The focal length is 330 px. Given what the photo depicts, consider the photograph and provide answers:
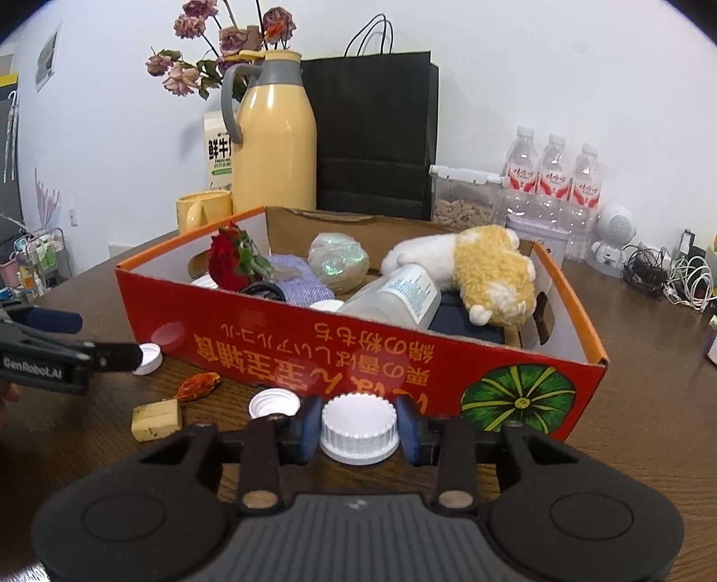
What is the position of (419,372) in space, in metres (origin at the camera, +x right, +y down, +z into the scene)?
(0.028, 0.023, 0.156)

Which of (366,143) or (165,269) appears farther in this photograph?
(366,143)

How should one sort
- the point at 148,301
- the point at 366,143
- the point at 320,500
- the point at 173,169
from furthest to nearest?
the point at 173,169
the point at 366,143
the point at 148,301
the point at 320,500

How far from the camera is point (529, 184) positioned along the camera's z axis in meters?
0.48

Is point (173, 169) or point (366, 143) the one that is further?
point (173, 169)

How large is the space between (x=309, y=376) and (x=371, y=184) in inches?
17.23

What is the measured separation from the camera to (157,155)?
77.6 centimetres

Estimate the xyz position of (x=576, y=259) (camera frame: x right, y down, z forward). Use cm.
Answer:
(39.8, -11.9, 51.3)

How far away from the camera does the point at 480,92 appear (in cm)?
47.4

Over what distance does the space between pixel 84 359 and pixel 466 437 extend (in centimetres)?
17.9

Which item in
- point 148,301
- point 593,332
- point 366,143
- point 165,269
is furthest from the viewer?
point 366,143

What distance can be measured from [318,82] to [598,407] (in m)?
0.62

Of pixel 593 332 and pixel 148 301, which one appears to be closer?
pixel 593 332

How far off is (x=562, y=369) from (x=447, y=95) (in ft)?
1.91

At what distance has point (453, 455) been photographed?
0.07 m

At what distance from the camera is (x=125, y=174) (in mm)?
856

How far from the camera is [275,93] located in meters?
0.39

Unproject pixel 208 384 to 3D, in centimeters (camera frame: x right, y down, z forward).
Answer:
(-9.7, 3.9, 19.5)

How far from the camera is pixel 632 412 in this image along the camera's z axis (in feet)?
0.62

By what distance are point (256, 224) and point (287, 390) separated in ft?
0.84

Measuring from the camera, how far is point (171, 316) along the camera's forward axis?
198 millimetres

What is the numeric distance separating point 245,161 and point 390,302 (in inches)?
14.95

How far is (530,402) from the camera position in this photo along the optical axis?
144 millimetres
